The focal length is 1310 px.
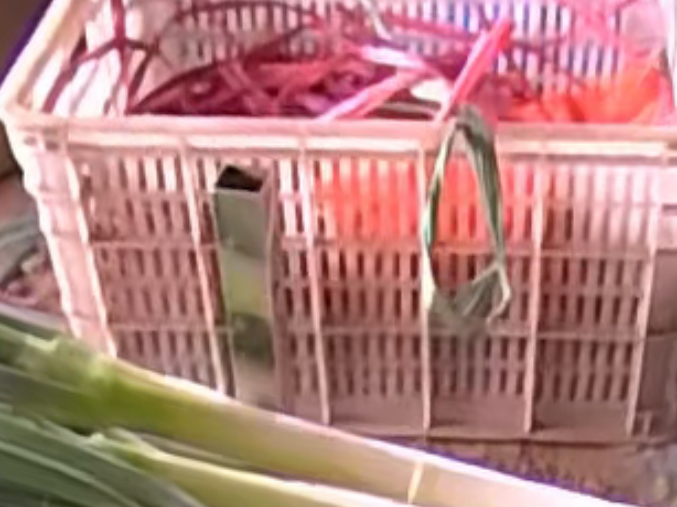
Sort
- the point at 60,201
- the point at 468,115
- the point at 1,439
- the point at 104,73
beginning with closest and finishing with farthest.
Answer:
the point at 1,439 → the point at 468,115 → the point at 60,201 → the point at 104,73

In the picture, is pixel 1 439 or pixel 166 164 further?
pixel 166 164

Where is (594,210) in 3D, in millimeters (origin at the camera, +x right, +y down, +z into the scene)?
(175, -30, 891)

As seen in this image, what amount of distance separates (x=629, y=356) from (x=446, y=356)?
14.0cm

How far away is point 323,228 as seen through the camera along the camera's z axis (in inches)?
37.08

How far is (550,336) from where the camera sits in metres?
0.97

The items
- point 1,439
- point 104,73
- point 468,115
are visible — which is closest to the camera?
point 1,439

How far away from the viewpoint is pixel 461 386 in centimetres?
102.2

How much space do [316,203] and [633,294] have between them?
0.24 meters

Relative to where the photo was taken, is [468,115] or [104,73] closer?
[468,115]

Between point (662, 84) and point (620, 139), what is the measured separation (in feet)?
0.70

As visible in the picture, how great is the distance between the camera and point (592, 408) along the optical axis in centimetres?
101.0

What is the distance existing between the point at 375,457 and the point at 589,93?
55.3 centimetres

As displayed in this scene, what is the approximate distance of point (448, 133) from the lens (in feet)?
2.79

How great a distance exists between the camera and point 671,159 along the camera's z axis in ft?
2.80

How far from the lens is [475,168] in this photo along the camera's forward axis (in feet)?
2.87

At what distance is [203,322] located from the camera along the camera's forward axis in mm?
1016

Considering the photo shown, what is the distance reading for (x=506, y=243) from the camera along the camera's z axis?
2.919 ft

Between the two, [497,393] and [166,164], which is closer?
[166,164]

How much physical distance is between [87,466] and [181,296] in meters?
0.45

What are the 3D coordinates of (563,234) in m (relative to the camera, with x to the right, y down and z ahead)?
(0.157, -0.013, 0.907)

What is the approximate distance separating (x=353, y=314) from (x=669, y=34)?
340mm

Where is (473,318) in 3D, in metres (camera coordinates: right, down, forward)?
(0.086, 0.042, 0.834)
